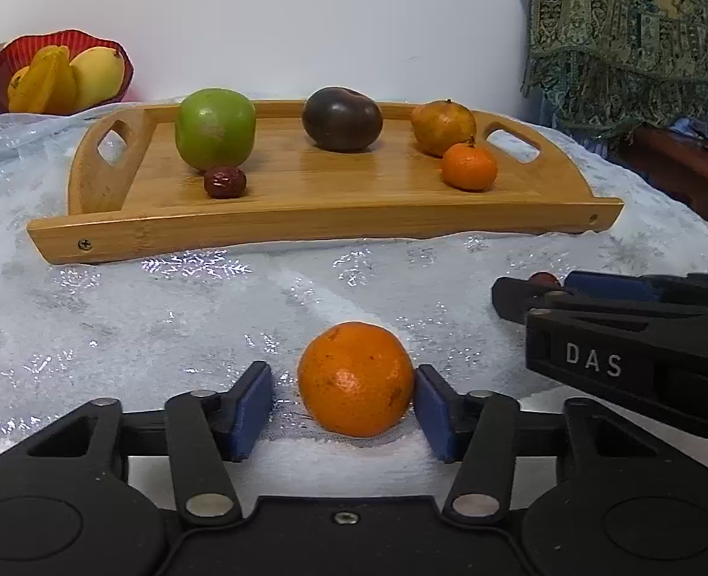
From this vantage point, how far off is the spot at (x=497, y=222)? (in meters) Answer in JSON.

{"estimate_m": 0.268}

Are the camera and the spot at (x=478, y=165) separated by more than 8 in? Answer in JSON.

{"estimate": true}

